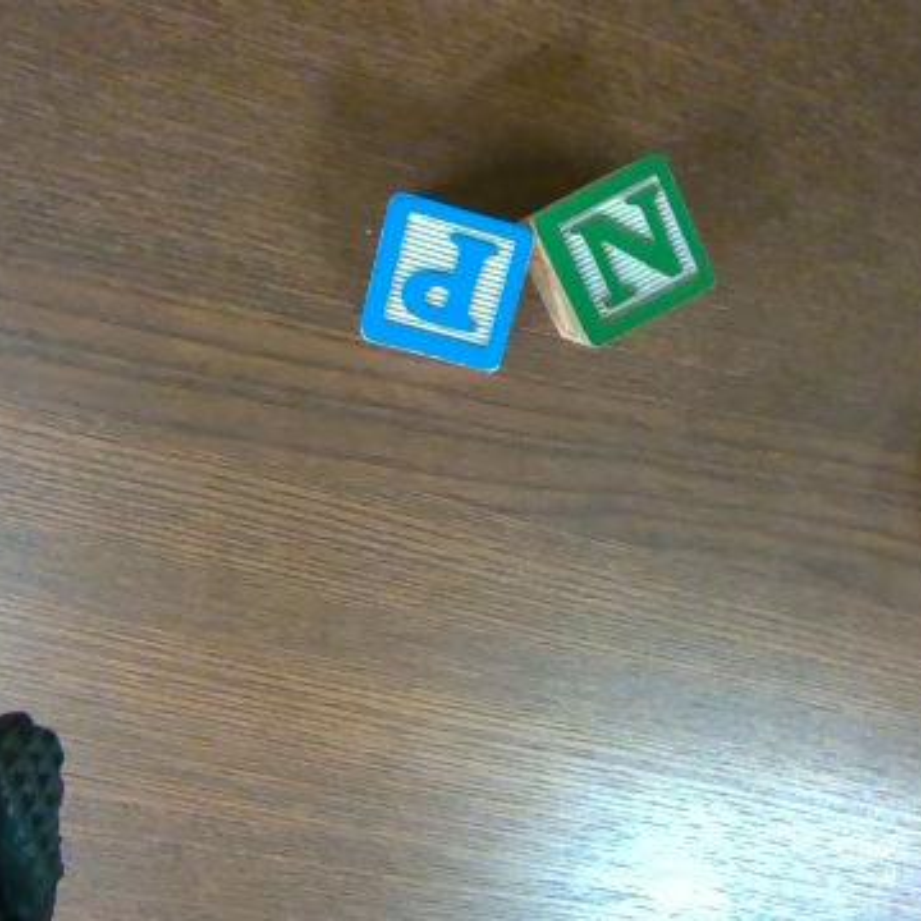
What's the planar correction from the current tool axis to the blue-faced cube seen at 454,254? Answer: Left 0.1 inches, up 1.4 inches.
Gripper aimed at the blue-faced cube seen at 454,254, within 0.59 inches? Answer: No.
